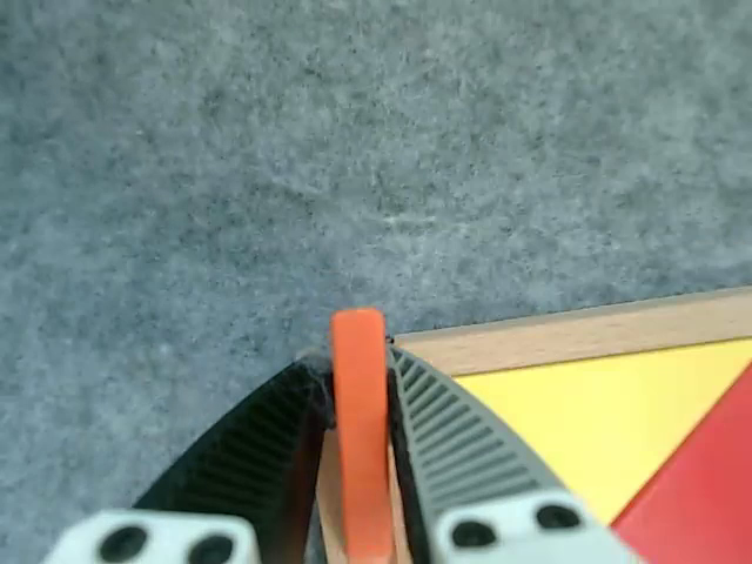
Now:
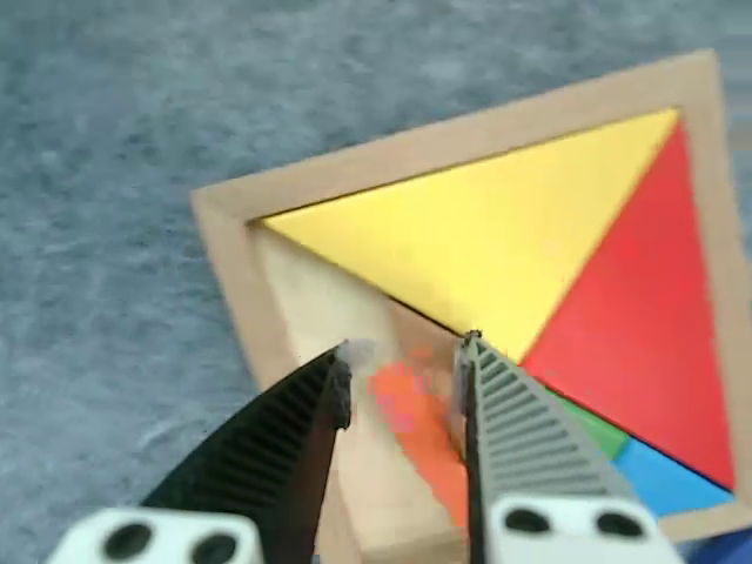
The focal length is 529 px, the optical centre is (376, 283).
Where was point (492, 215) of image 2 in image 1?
[588, 436]
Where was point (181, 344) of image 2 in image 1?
hidden
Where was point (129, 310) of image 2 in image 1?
hidden
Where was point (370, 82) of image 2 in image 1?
[475, 298]
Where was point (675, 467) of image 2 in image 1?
out of view
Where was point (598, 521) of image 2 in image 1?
on the gripper
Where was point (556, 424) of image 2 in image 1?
on the gripper
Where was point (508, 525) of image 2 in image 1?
on the gripper
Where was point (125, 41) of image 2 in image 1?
[249, 248]
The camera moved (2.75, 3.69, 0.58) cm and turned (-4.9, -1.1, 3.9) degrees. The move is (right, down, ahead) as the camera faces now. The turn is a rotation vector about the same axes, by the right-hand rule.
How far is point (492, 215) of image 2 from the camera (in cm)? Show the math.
In image 1: (588, 436)
Lens distortion: small
Corrected for the turn = (588, 436) rotated by (4.9, 1.1, -3.9) degrees = (604, 374)
Shift in y = 374 − 215 = 159 px
Pixels from centre = 374 − 283 = 91 px
Depth = (focal length × move down − pixels from centre × move ahead) / shift = (529 × 3.69 − 91 × 0.58) / 159 = (1952.01 − 52.78) / 159 = 1899.23 / 159 = 11.9 cm
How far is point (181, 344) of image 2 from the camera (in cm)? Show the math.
In image 1: hidden, so can't triangulate
Estimated depth ≈ 13.6 cm
